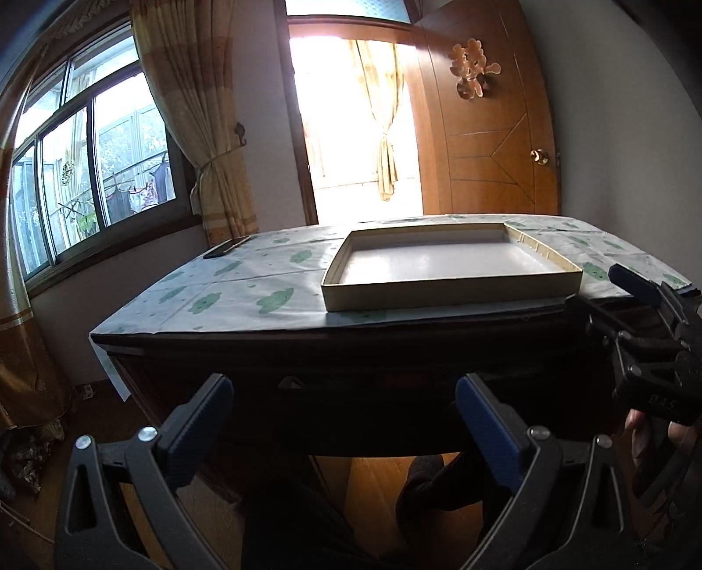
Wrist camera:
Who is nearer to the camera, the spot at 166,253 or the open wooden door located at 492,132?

Looks like the open wooden door located at 492,132.

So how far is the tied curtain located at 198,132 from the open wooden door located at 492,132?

Estimated: 51.2 inches.

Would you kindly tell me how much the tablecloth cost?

Sorry, the photo can't show its price.

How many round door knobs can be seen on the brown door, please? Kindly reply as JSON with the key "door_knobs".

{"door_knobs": 1}

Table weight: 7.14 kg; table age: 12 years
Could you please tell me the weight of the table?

7.14 kg

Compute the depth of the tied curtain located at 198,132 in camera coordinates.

Estimated at 34.8 inches.

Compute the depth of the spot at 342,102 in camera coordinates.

Roughly 88.0 inches from the viewpoint.

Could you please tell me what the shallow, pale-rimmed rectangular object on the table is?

It is a shallow open box or tray.

